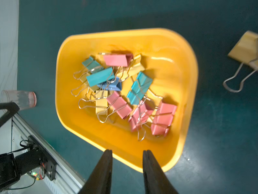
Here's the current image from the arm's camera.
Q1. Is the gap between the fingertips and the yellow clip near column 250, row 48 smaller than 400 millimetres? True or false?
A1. true

